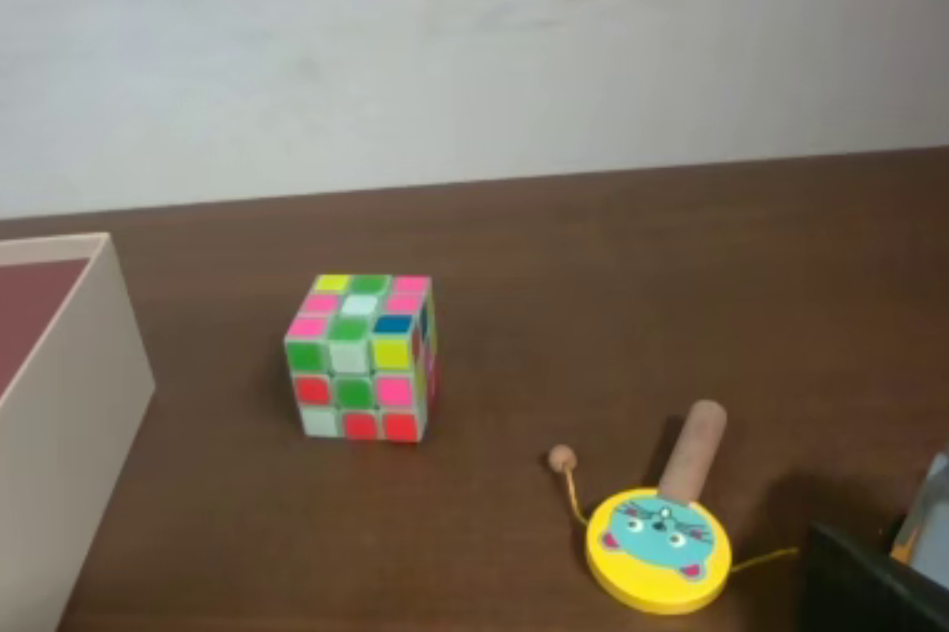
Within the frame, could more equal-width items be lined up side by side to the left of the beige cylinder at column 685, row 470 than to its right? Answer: yes
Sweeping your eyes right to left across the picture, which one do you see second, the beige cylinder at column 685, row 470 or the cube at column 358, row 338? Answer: the cube
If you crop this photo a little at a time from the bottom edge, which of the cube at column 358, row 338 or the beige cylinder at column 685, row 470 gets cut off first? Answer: the beige cylinder
